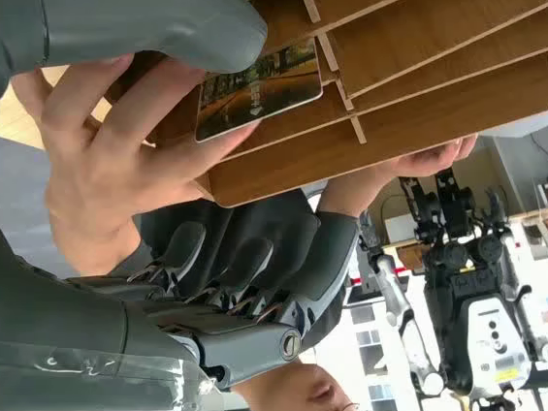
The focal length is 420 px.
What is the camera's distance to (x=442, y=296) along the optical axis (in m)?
1.899

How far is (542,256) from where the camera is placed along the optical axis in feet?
8.566

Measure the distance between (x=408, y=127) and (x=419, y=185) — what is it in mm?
1979

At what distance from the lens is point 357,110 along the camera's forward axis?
0.680 feet

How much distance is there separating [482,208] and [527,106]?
2203 millimetres

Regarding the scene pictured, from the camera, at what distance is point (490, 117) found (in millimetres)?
213

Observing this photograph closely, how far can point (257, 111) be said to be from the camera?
0.163 m

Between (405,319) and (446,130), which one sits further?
(405,319)

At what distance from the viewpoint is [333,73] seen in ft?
0.632

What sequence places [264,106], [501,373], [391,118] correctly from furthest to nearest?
[501,373] > [391,118] > [264,106]

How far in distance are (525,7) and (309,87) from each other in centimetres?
9.2

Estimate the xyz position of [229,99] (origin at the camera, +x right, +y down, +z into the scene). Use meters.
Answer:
(-0.019, -0.044, 0.173)

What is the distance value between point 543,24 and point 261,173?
0.153 m

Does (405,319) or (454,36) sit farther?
(405,319)

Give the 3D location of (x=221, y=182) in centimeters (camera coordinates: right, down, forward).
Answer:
(-3.3, -1.4, 25.9)

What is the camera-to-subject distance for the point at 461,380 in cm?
176.9

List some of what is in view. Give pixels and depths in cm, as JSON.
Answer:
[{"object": "card", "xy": [259, 89], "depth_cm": 16.9}]

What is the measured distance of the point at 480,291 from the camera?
6.151 ft
